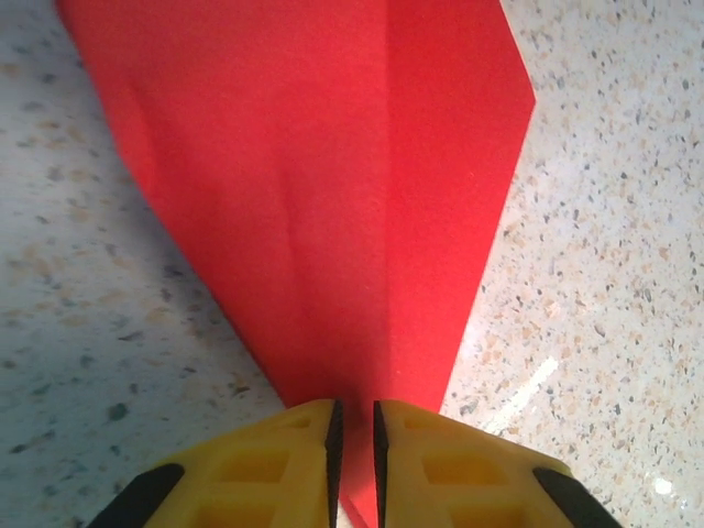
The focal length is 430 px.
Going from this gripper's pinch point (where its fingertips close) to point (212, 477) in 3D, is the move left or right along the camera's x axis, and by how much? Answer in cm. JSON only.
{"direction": "left", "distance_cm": 2.1}

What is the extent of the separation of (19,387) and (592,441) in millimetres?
162

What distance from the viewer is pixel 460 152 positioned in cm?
11.6

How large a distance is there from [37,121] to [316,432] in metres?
0.077

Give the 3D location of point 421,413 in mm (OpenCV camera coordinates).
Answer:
(13, 28, 81)

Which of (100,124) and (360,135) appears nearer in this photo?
(100,124)

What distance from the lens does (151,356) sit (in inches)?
3.50

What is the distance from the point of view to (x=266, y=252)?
3.81 inches

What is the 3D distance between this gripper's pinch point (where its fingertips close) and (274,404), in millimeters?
21

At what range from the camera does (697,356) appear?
16.5 cm

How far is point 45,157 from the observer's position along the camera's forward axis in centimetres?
8.0

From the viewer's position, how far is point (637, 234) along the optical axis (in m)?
0.148

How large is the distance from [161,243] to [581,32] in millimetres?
138

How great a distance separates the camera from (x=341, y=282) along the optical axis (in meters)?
0.104

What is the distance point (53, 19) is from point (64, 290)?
51 millimetres

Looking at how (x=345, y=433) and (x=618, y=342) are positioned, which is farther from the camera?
(x=618, y=342)

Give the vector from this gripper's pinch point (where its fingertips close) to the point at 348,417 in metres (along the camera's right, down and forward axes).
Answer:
(-0.002, 0.004, 0.013)

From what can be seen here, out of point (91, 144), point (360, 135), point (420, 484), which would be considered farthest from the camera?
point (360, 135)

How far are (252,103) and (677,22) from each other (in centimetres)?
15.6

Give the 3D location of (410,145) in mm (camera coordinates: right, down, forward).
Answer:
(15, -30, 110)

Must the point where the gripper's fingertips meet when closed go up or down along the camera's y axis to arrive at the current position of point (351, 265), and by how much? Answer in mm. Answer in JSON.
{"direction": "up", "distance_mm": 34}

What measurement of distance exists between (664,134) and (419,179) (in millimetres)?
105

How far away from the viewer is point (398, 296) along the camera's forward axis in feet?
0.362

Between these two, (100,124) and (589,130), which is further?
(589,130)

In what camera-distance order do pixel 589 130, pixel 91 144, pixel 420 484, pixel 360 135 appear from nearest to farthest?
pixel 420 484, pixel 91 144, pixel 360 135, pixel 589 130

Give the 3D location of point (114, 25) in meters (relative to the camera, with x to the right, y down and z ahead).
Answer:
(-0.046, -0.046, 0.082)

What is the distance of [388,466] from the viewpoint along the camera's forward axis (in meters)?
0.064
